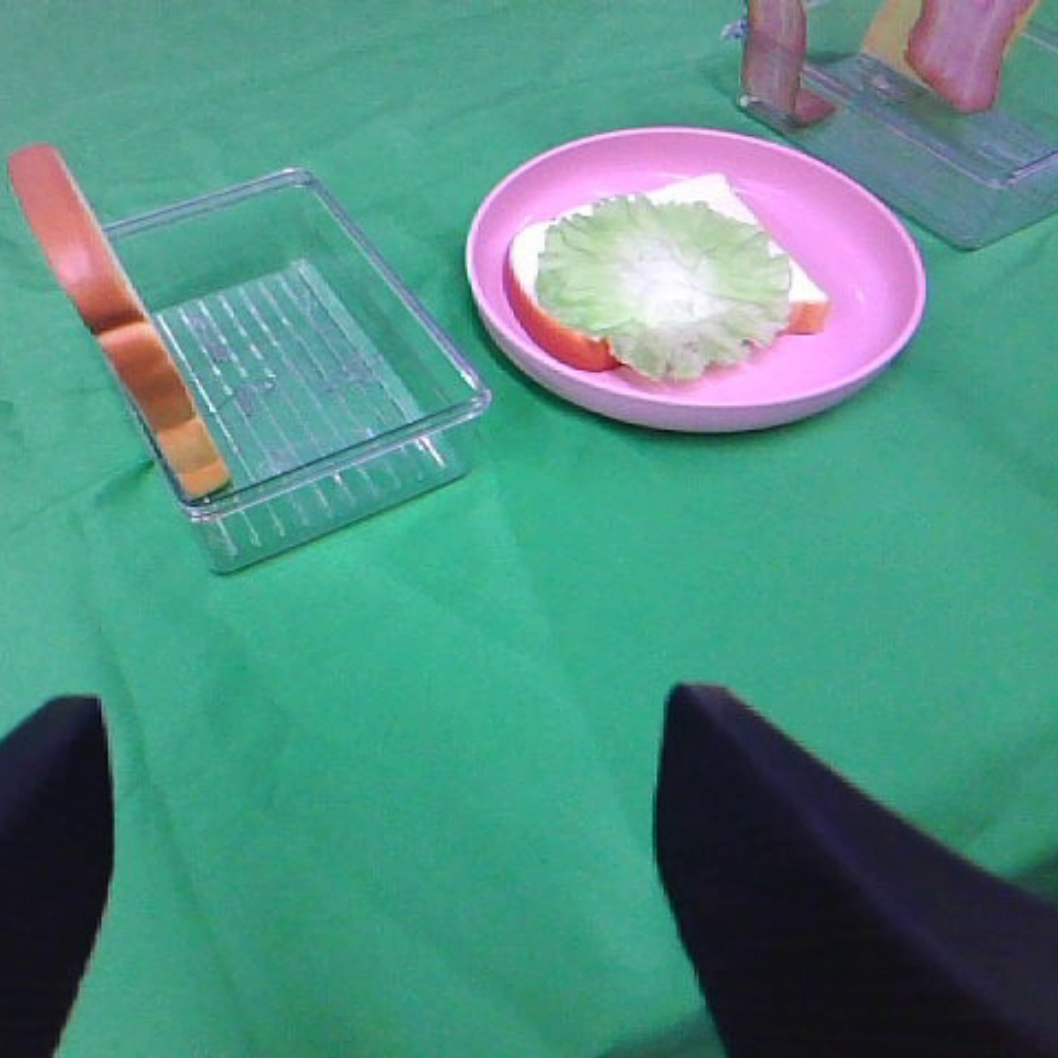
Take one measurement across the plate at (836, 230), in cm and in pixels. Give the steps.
Actual span ≈ 20.7 cm
Edge pixels: (470, 278), (924, 278)
Span in the image = 924 - 470 = 454 px
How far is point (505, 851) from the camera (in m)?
0.365
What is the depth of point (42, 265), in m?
0.585
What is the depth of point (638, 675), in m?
0.406
